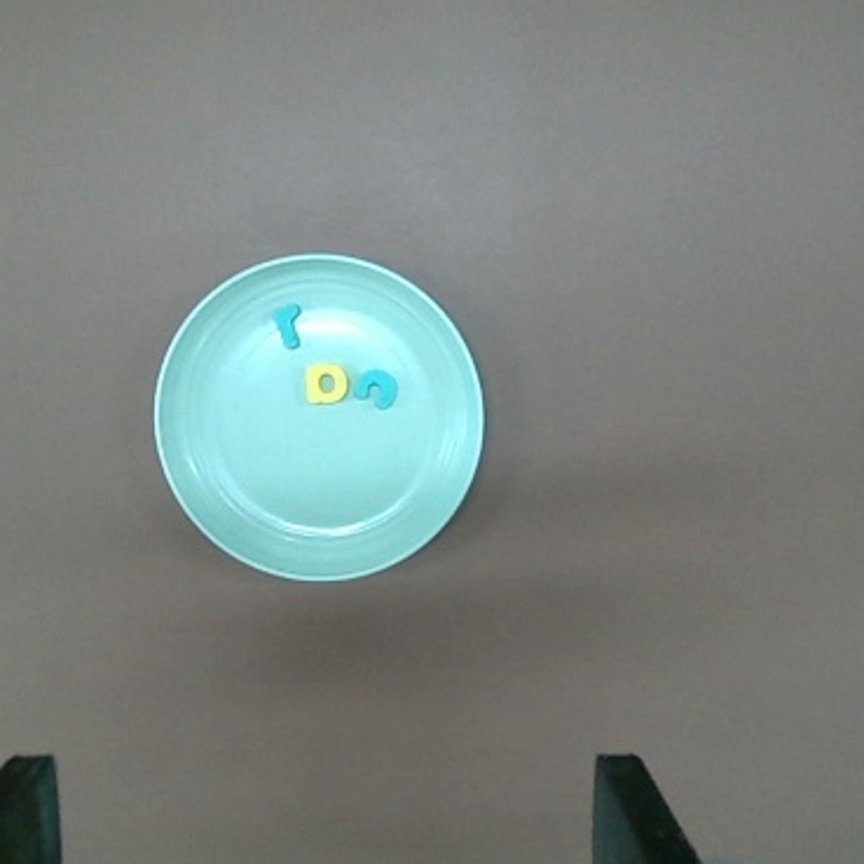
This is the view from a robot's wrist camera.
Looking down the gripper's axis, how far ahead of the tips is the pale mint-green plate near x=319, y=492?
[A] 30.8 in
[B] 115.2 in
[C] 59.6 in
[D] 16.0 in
D
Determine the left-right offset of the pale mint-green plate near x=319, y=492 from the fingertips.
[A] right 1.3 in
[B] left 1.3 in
B
